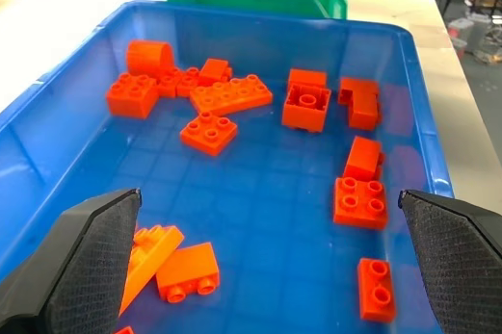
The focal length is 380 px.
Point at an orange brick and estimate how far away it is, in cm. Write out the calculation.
Pixel: (190, 271)
Opposite edges: (157, 281), (216, 265)
Apparent size = √((216 − 157)² + (281 − 265)²) = 61 px
Real size ≈ 3.0 cm
Distance = focal length × real size ÷ apparent size = 380 × 3.0 ÷ 61 = 18.7 cm
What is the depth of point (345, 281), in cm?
19.7
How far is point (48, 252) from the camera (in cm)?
6.4
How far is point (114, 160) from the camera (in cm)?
25.8
